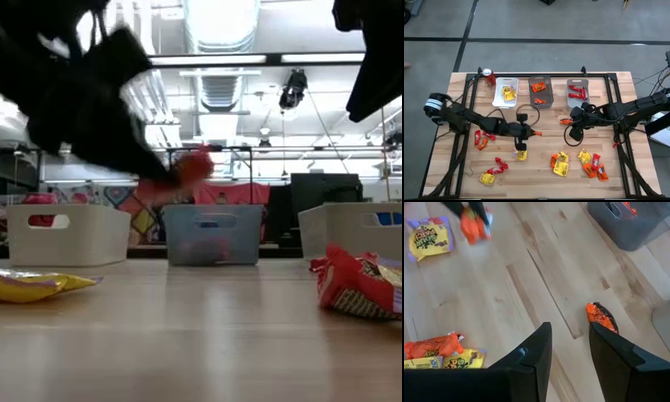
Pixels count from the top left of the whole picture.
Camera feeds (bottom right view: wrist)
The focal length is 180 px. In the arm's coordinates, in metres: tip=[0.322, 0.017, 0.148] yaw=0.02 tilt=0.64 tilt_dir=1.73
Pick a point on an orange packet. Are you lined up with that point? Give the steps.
Orange packet: at (602, 317)
Where the gripper would land, going straight down: (576, 343)
Error right in the picture: about 0.038 m
Error up in the picture: about 0.034 m
Picture right, in the arm's axes = (cos(yaw), sin(yaw)) = (cos(0.02), sin(0.02)) = (1.000, 0.020)
Picture up, in the arm's axes = (-sin(yaw), cos(yaw)) = (-0.020, 1.000)
Move = error right * picture right + error up * picture up = 0.038 * (1.000, 0.020) + 0.034 * (-0.020, 1.000) = (0.037, 0.035) m
Goal = tip + move = (0.322, 0.017) + (0.037, 0.035) = (0.359, 0.052) m
Length of the move = sqrt(0.037^2 + 0.035^2) = 0.051 m
Lined up (within 0.02 m)? 0.051 >= 0.02, so no
